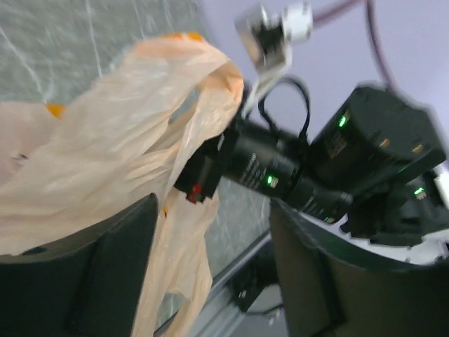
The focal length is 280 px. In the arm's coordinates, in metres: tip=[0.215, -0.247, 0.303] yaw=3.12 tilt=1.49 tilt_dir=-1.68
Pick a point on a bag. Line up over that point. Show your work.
Bag: at (127, 147)
Spot straight below the gripper: (37, 274)
Gap right in the picture ≈ -0.033 m, ignoring height (the point only appears right of the landing spot because of the viewpoint)
Gap up in the picture ≈ 0.043 m
Picture right, in the arm's axes = (cos(yaw), sin(yaw)) = (cos(3.12), sin(3.12)) = (-1.000, 0.022)
Picture up, in the arm's axes = (-sin(yaw), cos(yaw)) = (-0.022, -1.000)
Move = gap right × picture right + gap up × picture up = -0.033 × (-1.000, 0.022) + 0.043 × (-0.022, -1.000) = (0.032, -0.044) m
Goal = tip + move = (0.215, -0.247) + (0.032, -0.044) = (0.247, -0.291) m
Distance to move = √(0.032² + (-0.044)²) = 0.054 m
Lined up before the move (within 0.02 m)? 0.054 ≥ 0.02, so no
